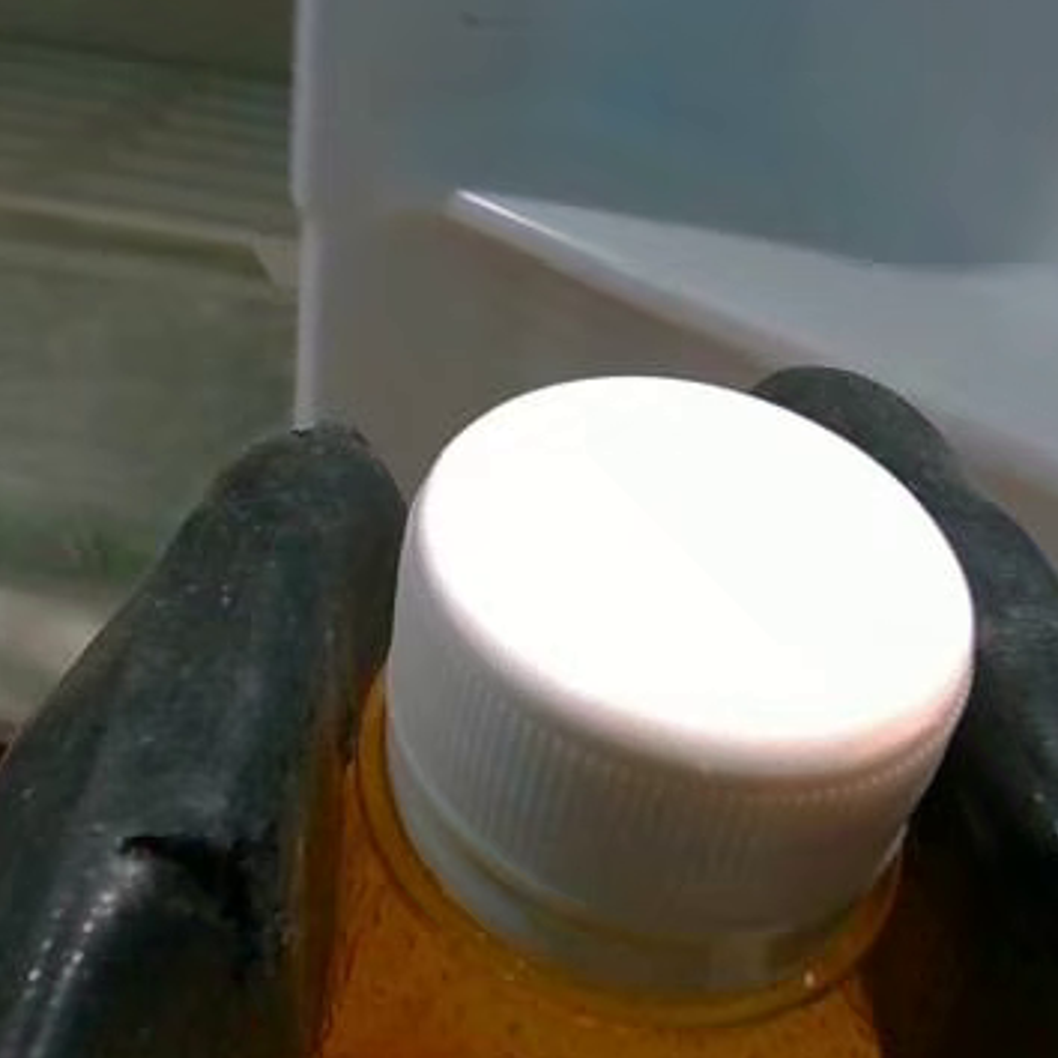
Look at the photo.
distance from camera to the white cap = 2 in
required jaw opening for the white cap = 1 in
